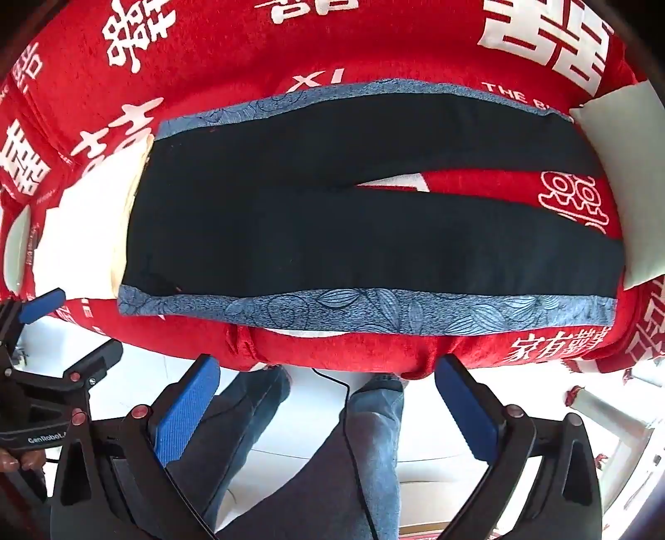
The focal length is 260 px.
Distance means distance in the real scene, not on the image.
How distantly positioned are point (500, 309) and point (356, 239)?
18.8cm

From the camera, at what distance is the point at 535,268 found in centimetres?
23.6

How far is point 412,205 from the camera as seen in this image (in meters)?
0.264

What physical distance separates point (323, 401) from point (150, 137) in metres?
0.888

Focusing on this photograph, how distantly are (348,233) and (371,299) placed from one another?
2.99 inches

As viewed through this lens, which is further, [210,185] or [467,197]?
[210,185]

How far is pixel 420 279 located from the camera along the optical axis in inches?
10.36

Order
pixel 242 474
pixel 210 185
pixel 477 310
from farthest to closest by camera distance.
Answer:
pixel 242 474 → pixel 210 185 → pixel 477 310

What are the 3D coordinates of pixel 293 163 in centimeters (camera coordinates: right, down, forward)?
(-4.2, -15.6, 30.5)

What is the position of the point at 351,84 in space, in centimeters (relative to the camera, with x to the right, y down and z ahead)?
(3.9, -30.3, 30.4)

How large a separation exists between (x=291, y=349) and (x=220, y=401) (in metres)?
0.296

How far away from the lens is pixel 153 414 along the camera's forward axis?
0.068 m

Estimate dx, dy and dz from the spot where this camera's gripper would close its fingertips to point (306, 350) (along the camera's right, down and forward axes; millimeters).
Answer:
(-26, 52, 197)

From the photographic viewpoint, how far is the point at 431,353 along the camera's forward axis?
11.26 inches

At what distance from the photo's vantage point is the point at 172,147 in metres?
0.335

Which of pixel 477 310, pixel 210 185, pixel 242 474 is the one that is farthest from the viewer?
pixel 242 474

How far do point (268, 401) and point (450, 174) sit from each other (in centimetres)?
60.8

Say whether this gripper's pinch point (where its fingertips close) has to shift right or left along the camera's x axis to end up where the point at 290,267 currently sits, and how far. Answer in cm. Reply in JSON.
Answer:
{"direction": "left", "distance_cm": 4.0}

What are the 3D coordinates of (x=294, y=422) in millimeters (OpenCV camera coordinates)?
(-113, 499, 812)

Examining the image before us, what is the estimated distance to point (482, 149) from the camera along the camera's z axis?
0.847 ft

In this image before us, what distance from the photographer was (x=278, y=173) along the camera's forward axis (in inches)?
12.08

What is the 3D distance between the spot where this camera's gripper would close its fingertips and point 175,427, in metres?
0.083

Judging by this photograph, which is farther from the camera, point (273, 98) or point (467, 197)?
point (273, 98)

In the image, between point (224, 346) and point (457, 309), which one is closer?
point (457, 309)

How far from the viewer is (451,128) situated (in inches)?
10.55

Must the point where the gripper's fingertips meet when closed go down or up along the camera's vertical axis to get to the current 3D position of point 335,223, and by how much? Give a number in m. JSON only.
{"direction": "up", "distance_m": 0.101}

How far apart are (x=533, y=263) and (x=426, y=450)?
0.832 m
